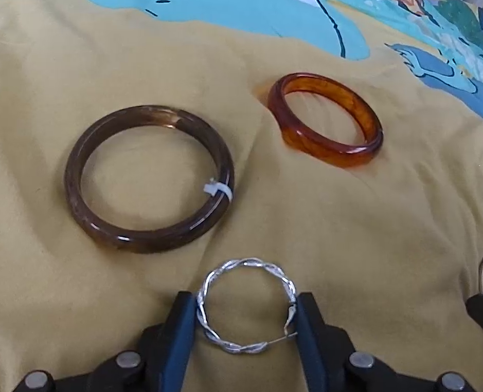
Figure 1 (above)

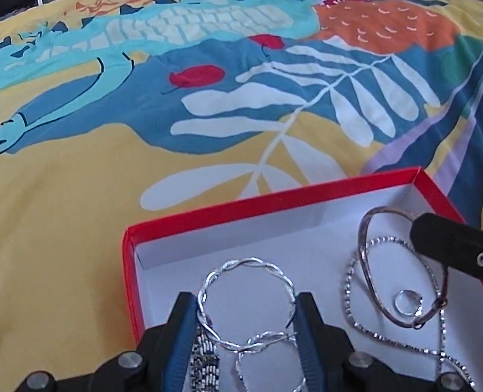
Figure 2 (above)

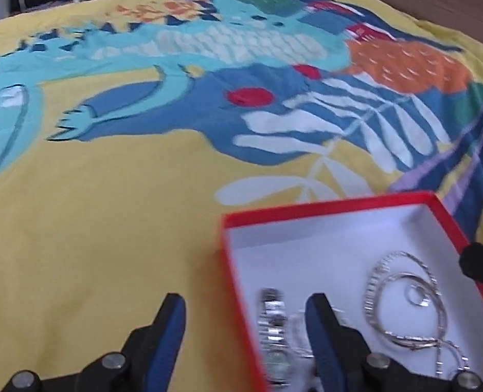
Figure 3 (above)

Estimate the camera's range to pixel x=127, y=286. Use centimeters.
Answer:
20.8
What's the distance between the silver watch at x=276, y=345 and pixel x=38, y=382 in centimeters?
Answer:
15.6
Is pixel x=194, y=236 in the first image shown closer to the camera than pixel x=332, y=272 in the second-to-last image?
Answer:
Yes
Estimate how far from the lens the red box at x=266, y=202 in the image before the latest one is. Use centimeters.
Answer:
17.7
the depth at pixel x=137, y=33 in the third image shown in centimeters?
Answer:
57.4
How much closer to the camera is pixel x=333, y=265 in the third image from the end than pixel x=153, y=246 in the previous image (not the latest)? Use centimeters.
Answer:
4.3
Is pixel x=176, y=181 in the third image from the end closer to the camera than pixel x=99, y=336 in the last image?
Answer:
Yes
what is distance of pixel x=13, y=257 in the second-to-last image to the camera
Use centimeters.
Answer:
17.9
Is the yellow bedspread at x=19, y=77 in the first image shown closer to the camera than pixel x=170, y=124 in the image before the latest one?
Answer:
Yes
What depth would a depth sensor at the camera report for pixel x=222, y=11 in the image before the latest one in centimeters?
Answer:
53.4
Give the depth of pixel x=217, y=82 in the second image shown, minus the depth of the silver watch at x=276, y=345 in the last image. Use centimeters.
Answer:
14.4
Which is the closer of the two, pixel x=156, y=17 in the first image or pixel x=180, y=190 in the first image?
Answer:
pixel x=180, y=190 in the first image
